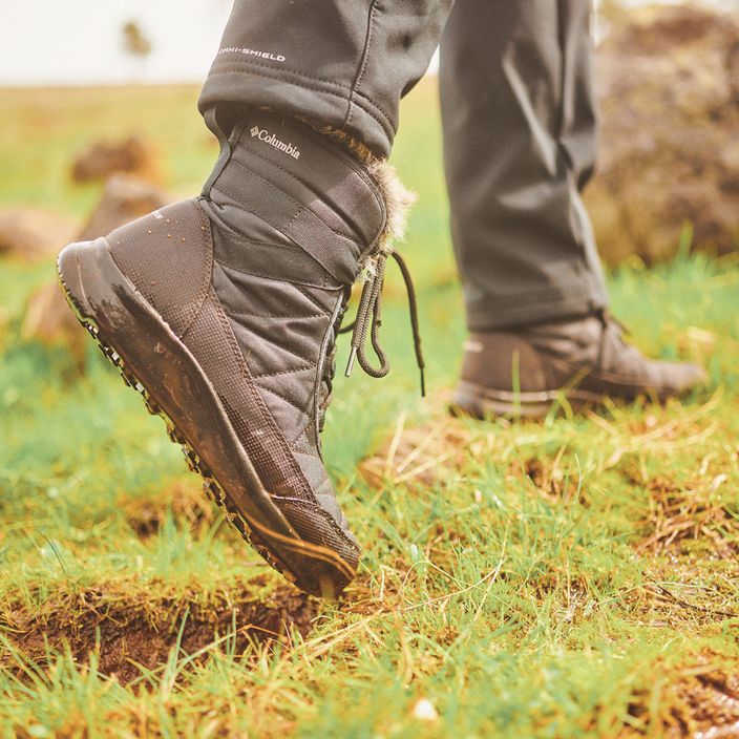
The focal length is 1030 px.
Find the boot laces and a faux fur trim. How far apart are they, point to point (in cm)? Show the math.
Boot laces: at (373, 328), depth ≈ 76.3 cm
Faux fur trim: at (382, 182), depth ≈ 71.7 cm
Difference across the image ≈ 9.9 cm
Depth difference = 76.3 − 71.7 = 4.6 cm
Total distance = √(difference across the image² + depth difference²) = √(9.9² + 4.6²) = 10.9 cm
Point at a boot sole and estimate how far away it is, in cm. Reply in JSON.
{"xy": [195, 421], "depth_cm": 68.9}
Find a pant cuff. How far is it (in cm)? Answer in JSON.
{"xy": [298, 99], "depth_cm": 65.3}
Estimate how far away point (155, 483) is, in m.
0.942
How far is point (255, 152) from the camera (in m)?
0.690
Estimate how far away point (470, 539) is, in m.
0.737
